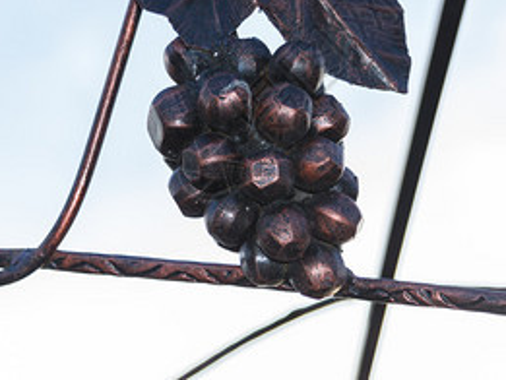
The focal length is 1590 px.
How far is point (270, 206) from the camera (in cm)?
65.8
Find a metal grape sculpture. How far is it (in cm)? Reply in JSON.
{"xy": [239, 84], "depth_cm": 65.6}
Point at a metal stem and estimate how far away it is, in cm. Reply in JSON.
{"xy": [76, 189], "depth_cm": 64.4}
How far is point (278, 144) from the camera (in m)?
0.657
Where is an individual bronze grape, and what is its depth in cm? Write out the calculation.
Pixel: (173, 121)
Opposite edges: (169, 158), (179, 86)
Size in pixels = sqrt((179 - 169)^2 + (158 - 86)^2) = 73 px
True size: about 3.0 cm
Distance = focal length * true size / size in pixels = 1590 * 3.0 / 73 = 65.3 cm
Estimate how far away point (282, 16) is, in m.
0.712
